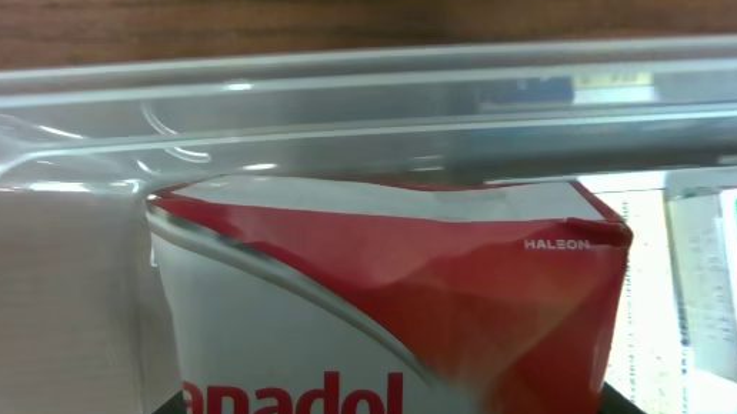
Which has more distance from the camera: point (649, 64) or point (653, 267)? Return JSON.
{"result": "point (649, 64)"}
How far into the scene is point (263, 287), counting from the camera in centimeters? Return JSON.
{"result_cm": 6.3}
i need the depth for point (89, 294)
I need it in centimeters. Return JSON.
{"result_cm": 16.7}
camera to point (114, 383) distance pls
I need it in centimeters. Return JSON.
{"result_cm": 16.7}
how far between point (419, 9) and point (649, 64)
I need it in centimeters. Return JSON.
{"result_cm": 9.0}
